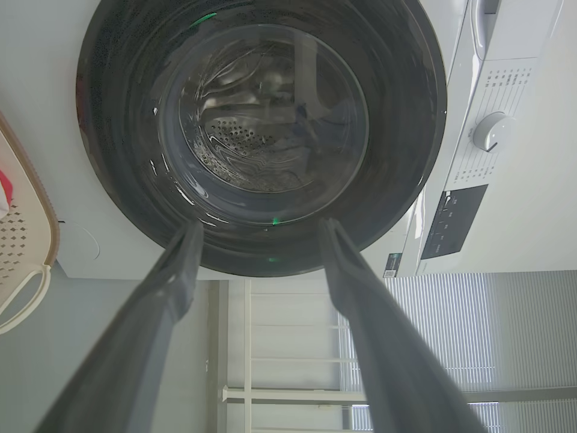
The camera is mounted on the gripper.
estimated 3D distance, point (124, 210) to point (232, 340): 187 cm
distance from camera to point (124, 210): 45 cm
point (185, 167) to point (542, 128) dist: 57 cm
